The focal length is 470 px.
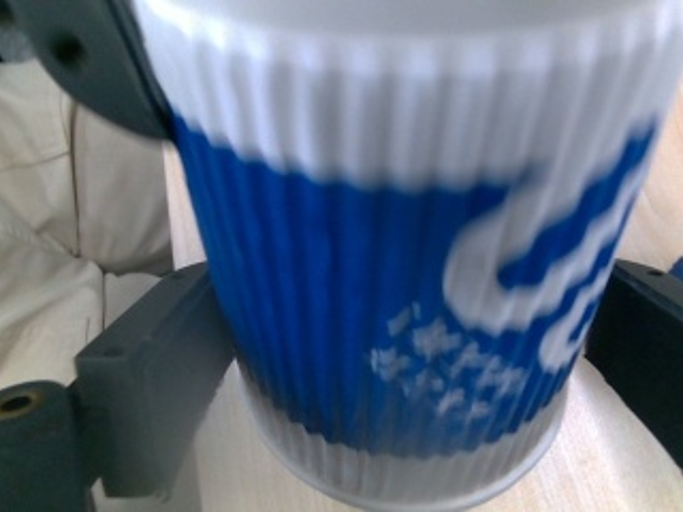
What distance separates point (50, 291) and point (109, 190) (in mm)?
86

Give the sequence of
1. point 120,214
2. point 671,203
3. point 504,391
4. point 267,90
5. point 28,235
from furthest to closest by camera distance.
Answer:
point 120,214, point 28,235, point 671,203, point 504,391, point 267,90

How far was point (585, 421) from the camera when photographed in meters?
0.188

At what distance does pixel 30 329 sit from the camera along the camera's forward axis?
313 millimetres

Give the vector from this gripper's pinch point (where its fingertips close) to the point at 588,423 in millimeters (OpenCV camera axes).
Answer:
(88, 64, 76)

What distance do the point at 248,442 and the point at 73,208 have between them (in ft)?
0.828

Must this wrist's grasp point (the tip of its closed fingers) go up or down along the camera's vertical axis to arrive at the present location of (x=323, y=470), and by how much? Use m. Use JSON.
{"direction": "down", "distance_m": 0.030}

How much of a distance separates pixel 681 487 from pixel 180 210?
0.839 feet

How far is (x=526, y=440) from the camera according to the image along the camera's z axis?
7.4 cm

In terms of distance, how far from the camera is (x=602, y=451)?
18.4cm

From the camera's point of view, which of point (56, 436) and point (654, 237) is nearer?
point (56, 436)

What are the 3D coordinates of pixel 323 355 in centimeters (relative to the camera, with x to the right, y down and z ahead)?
(-0.2, 1.3, 6.1)

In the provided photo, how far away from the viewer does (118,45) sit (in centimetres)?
4.9

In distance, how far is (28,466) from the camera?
0.173 ft

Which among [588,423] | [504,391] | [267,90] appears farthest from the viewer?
[588,423]

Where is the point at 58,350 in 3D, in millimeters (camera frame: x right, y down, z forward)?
(-181, 61, 307)

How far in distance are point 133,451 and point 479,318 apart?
5.1cm

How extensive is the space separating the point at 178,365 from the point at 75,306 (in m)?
0.301

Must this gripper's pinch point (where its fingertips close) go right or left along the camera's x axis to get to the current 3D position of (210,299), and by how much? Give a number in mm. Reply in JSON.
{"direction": "left", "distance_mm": 38}

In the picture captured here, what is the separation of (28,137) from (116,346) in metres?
0.350

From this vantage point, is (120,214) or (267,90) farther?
(120,214)

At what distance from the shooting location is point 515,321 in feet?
0.182

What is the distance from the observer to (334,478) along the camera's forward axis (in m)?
0.078

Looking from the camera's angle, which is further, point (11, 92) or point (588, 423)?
point (11, 92)

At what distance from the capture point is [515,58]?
44mm

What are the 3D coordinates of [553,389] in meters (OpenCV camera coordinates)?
(0.034, 0.021, 0.071)

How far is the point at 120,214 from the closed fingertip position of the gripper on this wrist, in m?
0.328
